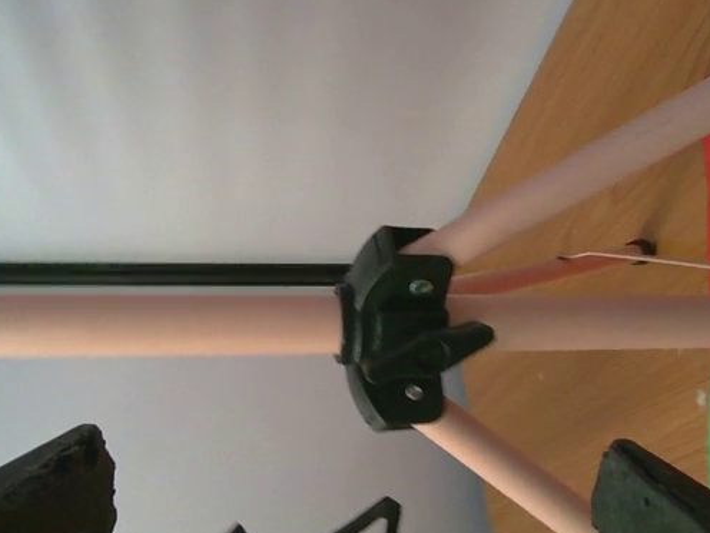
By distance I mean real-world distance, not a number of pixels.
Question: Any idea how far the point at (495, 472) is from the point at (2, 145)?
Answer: The point at (2, 145) lies at a distance from the point at (495, 472) of about 69.3 centimetres.

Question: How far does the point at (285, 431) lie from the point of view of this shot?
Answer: The distance from the camera to the point at (285, 431) is 82.5 centimetres.

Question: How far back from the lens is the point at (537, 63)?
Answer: Looking through the camera, the point at (537, 63) is about 60.9 centimetres away.

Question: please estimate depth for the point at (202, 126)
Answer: From the viewpoint of this photo, the point at (202, 126) is 65.0 centimetres away.

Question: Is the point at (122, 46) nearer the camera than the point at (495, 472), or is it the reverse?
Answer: Looking at the point at (122, 46) and the point at (495, 472), what sits nearer the lens is the point at (495, 472).

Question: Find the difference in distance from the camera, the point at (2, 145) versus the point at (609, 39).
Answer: The depth offset of the point at (2, 145) relative to the point at (609, 39) is 16.6 centimetres.

